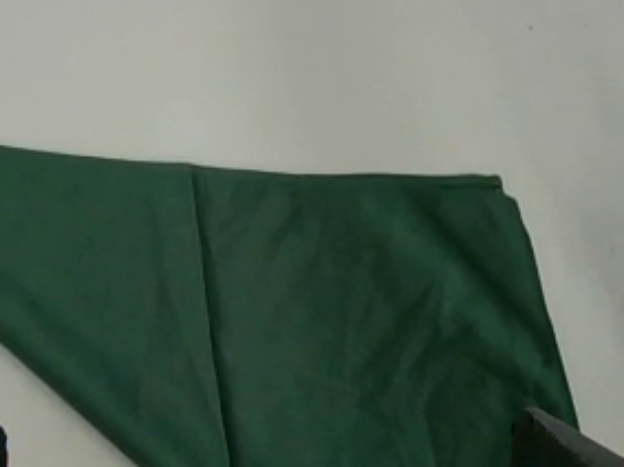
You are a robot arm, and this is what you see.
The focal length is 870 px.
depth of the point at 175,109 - 55.8 centimetres
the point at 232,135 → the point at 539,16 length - 31.5 centimetres
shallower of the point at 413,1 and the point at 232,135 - the point at 232,135
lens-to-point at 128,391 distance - 45.3 centimetres
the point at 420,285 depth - 56.5 centimetres
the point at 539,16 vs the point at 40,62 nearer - the point at 40,62
